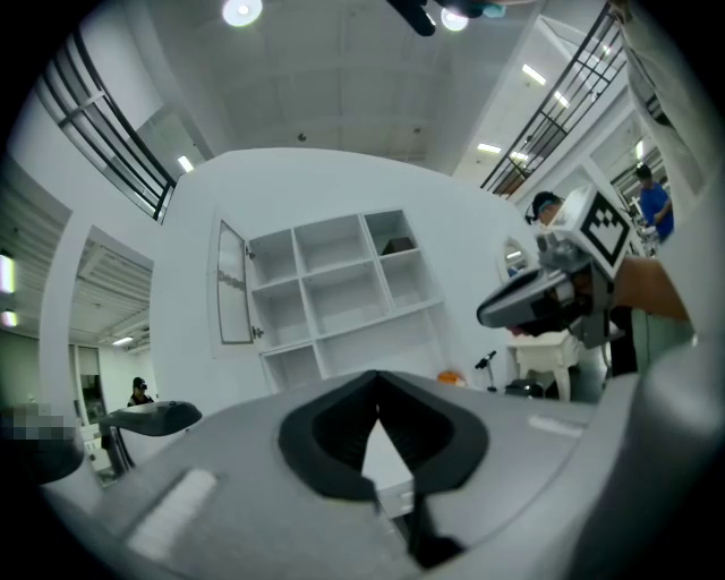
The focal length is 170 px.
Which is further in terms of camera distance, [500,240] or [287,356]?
[500,240]

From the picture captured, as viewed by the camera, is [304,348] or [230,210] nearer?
[304,348]

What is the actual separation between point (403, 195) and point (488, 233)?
0.86 metres

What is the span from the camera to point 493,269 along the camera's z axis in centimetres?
124.1

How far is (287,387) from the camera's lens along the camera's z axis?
0.84 m

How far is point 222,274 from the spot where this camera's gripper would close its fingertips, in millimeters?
783

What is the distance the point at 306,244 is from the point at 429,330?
3.286 feet

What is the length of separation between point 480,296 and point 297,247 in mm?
1310

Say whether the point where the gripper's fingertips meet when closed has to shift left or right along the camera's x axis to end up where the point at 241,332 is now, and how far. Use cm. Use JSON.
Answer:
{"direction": "left", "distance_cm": 54.8}

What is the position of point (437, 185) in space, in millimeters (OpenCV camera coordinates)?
(686, -1012, 1451)

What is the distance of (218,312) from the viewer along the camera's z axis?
1.692 ft

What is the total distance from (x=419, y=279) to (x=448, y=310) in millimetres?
276

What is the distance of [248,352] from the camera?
0.63 metres

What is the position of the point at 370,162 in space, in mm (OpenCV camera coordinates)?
(37, -1241, 1457)

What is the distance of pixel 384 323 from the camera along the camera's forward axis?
105.6cm

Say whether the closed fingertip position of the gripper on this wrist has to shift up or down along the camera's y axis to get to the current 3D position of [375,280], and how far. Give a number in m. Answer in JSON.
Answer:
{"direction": "up", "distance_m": 0.102}

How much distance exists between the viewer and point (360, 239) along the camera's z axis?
1.07 m

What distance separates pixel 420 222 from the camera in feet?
4.21

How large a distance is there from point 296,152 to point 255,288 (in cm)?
157.0

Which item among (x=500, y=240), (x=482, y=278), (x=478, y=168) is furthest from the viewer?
(x=478, y=168)

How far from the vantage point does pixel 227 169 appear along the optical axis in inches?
52.19

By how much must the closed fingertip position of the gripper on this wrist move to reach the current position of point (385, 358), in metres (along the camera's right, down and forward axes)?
(0.105, 0.373, 0.889)

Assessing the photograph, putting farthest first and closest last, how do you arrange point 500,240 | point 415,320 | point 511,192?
1. point 511,192
2. point 500,240
3. point 415,320

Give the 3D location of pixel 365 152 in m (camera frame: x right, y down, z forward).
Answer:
(-0.051, -3.610, 3.820)

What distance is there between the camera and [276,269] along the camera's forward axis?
1.08m

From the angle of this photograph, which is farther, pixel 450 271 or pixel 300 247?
pixel 450 271

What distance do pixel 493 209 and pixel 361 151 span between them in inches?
153.60
